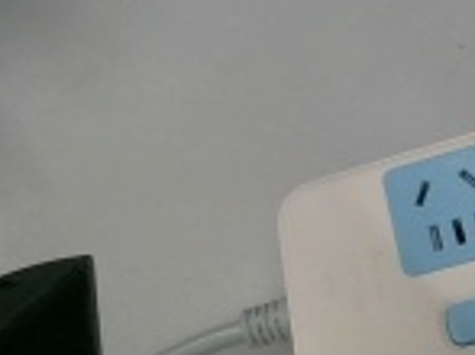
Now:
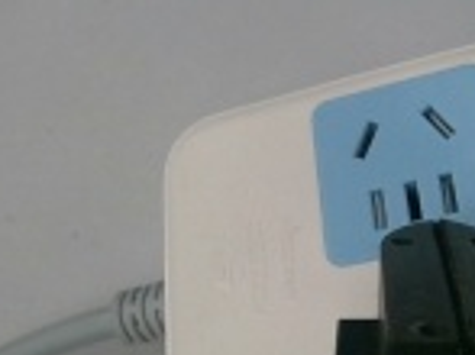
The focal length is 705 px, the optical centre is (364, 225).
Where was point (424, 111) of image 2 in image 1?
[461, 172]
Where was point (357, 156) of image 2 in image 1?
[417, 204]
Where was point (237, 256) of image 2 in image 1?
[339, 275]
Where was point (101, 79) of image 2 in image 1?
[197, 161]
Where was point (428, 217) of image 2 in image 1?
[470, 241]
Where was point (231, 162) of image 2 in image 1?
[327, 213]
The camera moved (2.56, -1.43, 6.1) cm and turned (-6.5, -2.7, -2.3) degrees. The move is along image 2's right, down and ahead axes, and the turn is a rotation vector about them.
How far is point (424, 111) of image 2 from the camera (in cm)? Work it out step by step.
Same point in image 1: (461, 172)
Lens distortion: small
Corrected for the turn = (461, 172) rotated by (6.5, 2.7, 2.3) degrees = (501, 95)
Parallax in x = 501 − 424 = 77 px
Pixels from centre = 501 − 364 = 137 px
Depth = (focal length × move right − pixels from centre × move ahead) ÷ parallax = (705 × 2.56 − 137 × 6.1) ÷ 77 = (1804.8 − 835.7) ÷ 77 = 969.1 ÷ 77 = 12.6 cm
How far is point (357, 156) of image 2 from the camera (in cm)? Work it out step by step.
Same point in image 1: (417, 204)
Lens distortion: small
Corrected for the turn = (417, 204) rotated by (6.5, 2.7, 2.3) degrees = (454, 126)
Parallax in x = 454 − 357 = 97 px
Pixels from centre = 454 − 364 = 90 px
Depth = (focal length × move right − pixels from centre × move ahead) ÷ parallax = (705 × 2.56 − 90 × 6.1) ÷ 97 = (1804.8 − 549) ÷ 97 = 1255.8 ÷ 97 = 12.9 cm
